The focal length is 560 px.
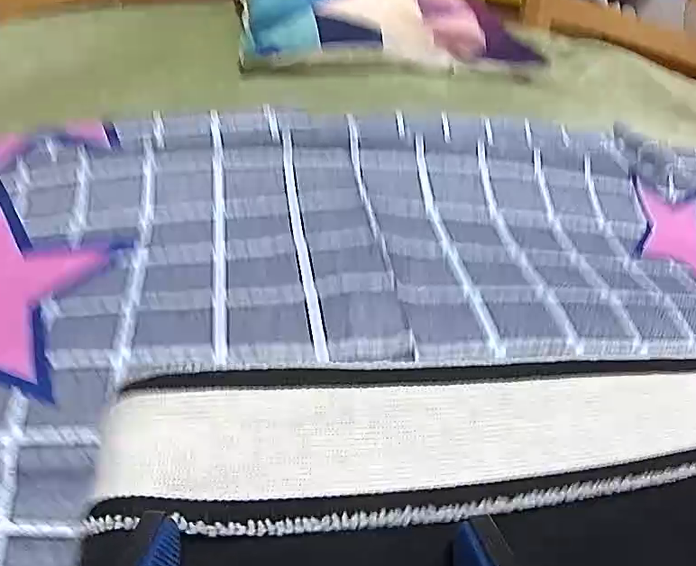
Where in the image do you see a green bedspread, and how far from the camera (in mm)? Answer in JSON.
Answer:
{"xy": [146, 65], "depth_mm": 566}

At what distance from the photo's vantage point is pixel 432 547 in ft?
0.356

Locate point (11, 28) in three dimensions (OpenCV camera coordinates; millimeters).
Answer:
(-519, -437, 706)

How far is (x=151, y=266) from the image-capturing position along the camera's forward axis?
0.890 ft

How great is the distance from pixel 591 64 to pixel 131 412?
0.907 m

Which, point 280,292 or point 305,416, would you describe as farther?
point 280,292

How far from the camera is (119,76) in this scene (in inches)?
21.23

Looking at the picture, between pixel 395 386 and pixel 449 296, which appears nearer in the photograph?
pixel 395 386

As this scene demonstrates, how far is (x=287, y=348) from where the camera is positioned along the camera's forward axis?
231mm

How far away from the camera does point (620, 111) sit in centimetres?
64.0

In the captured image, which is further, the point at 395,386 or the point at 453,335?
the point at 453,335

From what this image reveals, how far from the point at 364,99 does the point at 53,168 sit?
11.39 inches

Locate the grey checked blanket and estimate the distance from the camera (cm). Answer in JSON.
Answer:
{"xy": [326, 263], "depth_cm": 28.1}

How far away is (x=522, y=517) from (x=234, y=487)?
67mm

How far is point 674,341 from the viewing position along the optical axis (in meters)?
0.266

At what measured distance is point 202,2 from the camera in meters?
0.775

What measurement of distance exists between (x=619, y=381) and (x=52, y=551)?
0.607 ft

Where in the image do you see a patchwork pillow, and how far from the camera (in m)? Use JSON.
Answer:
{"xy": [371, 20], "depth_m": 0.575}

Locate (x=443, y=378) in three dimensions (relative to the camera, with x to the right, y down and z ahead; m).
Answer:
(0.024, 0.024, 0.136)

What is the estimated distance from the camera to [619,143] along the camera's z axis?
1.616 ft
